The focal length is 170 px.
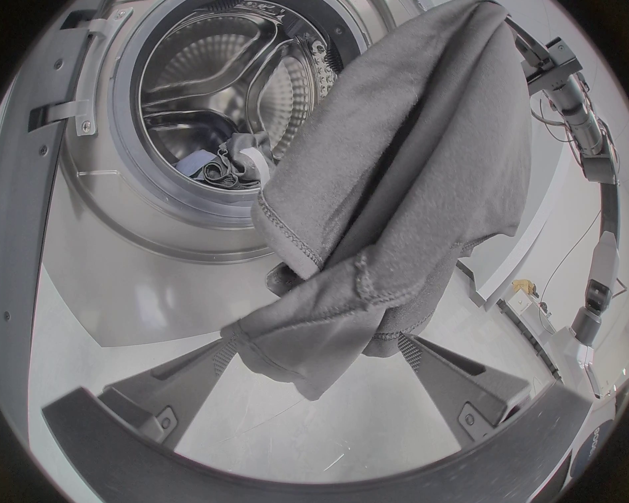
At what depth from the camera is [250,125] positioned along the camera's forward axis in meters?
0.36

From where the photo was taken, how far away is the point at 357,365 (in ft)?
1.41

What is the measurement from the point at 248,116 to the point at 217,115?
0.08 meters

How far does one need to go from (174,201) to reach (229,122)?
317 mm

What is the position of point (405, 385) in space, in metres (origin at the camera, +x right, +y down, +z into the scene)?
(0.285, 0.420, 0.413)

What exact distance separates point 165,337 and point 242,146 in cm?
41.0

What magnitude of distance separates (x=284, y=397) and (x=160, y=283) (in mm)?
329

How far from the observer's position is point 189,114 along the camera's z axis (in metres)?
0.27

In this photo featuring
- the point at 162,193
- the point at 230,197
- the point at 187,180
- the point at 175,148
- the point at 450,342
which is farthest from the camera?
the point at 450,342

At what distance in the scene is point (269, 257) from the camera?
0.29 metres

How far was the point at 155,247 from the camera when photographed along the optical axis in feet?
0.54

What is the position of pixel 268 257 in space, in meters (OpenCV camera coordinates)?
(-0.080, 0.010, 0.293)

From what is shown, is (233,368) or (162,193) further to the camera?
(233,368)

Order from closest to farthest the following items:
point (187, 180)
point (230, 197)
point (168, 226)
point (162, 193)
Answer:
point (162, 193) → point (168, 226) → point (187, 180) → point (230, 197)

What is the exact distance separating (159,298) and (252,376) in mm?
250

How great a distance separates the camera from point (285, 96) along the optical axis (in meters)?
0.37

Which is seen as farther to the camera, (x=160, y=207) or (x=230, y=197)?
(x=230, y=197)

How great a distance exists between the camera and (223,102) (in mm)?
291

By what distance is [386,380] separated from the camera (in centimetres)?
41.4

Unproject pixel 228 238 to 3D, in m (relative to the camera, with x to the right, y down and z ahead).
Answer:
(-0.125, -0.018, 0.233)

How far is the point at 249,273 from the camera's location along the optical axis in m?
0.29

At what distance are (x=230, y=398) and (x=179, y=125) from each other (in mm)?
604

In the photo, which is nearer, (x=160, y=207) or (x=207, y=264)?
(x=160, y=207)
